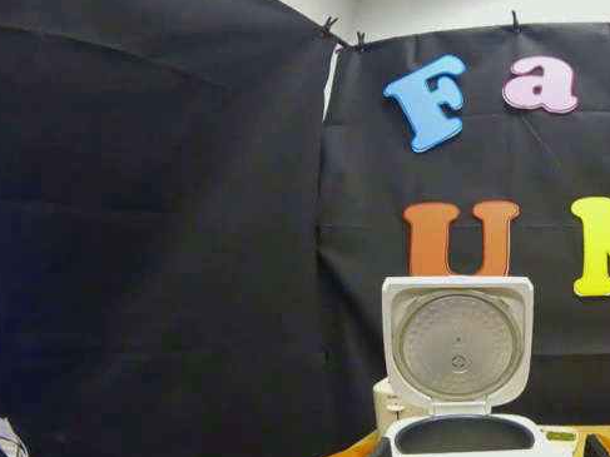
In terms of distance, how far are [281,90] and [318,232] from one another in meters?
0.472

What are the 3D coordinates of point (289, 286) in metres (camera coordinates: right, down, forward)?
(-0.043, 0.165, 1.048)

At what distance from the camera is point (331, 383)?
3.555 ft

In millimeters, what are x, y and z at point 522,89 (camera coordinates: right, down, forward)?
(566, -472, 956)

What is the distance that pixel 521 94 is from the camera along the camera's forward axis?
956 millimetres

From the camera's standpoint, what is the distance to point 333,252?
3.660 feet

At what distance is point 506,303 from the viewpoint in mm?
500

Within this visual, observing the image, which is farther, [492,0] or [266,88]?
[492,0]

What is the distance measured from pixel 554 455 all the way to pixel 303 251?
2.826 ft

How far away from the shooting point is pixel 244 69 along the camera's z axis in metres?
1.026

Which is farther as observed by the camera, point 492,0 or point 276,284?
point 492,0

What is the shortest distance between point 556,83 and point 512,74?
0.440ft

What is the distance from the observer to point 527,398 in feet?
2.564

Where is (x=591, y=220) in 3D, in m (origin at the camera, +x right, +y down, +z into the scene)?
(0.682, -0.036, 0.785)

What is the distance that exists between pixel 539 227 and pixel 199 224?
2.719 ft

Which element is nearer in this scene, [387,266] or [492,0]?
[387,266]

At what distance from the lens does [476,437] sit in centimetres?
48.8

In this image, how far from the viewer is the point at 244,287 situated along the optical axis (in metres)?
0.973

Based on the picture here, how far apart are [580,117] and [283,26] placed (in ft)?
3.042

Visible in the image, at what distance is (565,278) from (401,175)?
55.4 centimetres

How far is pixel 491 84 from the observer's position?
101.3 centimetres
